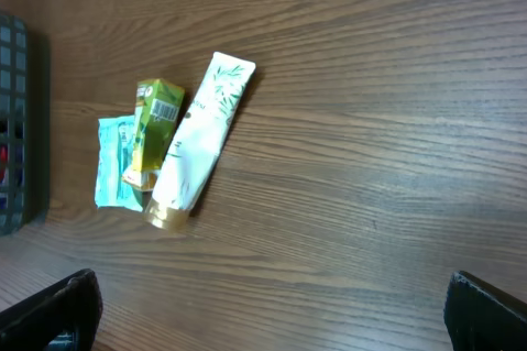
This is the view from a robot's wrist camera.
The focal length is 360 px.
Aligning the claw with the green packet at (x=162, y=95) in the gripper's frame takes 5.1 in left and 1.4 in down.
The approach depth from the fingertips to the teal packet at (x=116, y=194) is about 13.1 in.
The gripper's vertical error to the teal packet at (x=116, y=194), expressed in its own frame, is 6.5 in down.
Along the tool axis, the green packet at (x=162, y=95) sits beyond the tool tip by 13.4 in.
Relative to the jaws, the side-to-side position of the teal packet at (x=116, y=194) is 8.1 in left.
